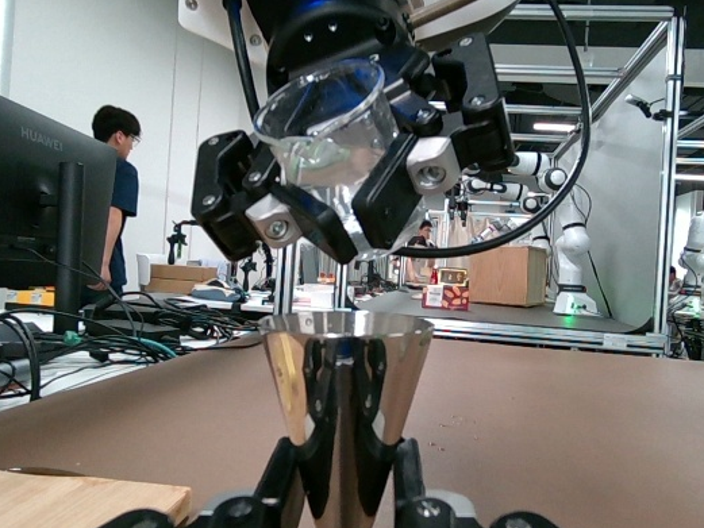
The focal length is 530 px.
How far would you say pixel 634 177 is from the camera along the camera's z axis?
2213 mm

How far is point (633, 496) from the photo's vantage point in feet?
1.382

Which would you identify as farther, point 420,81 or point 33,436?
point 33,436

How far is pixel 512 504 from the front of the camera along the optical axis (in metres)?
0.398

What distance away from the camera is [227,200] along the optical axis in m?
0.235

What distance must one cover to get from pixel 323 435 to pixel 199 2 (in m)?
0.249

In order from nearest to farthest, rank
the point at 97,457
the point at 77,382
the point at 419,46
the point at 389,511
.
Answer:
the point at 419,46 → the point at 389,511 → the point at 97,457 → the point at 77,382

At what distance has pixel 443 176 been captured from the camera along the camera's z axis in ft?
0.709

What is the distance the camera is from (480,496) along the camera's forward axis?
0.412 m

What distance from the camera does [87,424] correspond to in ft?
1.775

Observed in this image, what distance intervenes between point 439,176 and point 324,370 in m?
0.123

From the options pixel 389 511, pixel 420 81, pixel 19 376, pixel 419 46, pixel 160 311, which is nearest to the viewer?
pixel 420 81

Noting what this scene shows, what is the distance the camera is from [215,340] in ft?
3.852

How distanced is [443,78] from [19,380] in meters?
0.687

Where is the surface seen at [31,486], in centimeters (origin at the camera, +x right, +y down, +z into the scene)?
(-21.5, 15.0, 36.0)

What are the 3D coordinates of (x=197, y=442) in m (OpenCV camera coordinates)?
(-0.147, 0.171, 0.505)

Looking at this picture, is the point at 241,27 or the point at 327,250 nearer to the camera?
the point at 327,250

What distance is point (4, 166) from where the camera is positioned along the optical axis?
911 millimetres

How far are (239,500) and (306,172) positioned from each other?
14.0 cm

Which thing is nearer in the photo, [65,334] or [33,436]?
[33,436]

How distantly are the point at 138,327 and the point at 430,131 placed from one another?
3.336ft

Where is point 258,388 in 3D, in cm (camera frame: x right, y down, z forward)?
(-12.8, 17.2, 72.9)

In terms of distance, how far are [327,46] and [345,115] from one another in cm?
5.7
